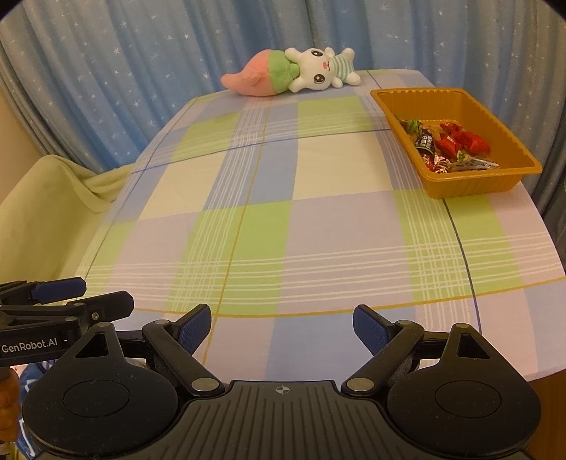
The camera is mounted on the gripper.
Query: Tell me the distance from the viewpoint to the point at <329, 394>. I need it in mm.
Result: about 55 mm
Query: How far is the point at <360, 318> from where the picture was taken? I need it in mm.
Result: about 120 mm
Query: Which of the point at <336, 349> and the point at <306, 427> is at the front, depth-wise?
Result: the point at <306, 427>
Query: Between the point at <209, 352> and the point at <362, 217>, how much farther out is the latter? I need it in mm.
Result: about 65 mm
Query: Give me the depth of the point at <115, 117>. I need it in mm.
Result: about 969 mm
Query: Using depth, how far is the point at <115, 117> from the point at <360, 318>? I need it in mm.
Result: about 1340 mm
